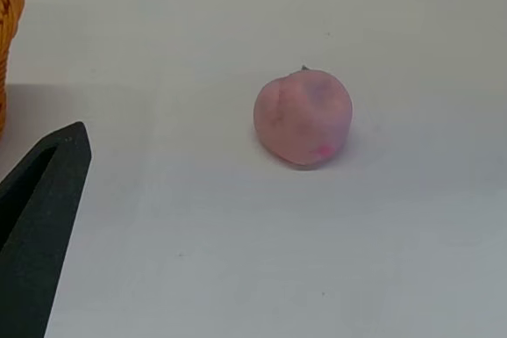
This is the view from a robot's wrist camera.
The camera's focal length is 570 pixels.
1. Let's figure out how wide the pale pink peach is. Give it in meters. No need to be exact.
0.07
